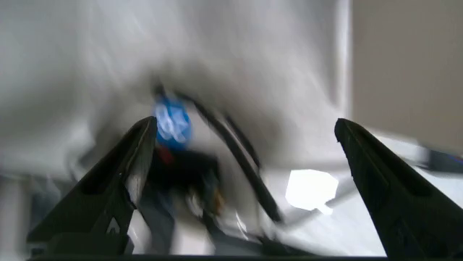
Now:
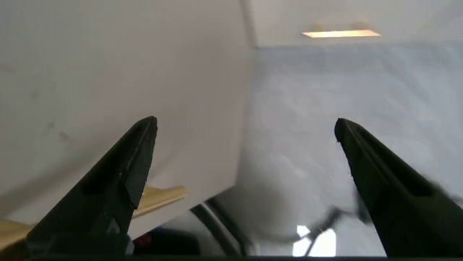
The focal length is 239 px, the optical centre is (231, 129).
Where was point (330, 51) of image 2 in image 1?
out of view
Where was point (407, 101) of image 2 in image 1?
out of view
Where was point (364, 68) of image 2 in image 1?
out of view
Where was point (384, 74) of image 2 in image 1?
out of view
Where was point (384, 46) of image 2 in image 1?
out of view
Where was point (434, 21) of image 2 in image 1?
out of view
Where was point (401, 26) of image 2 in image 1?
out of view
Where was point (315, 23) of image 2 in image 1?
out of view
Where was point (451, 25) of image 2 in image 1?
out of view
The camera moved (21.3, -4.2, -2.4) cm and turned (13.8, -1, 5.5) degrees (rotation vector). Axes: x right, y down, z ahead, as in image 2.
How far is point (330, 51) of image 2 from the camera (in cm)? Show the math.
In image 1: out of view, so can't triangulate
Estimated depth ≈ 71.3 cm
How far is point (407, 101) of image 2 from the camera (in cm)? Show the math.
In image 1: out of view, so can't triangulate
Estimated depth ≈ 66.8 cm
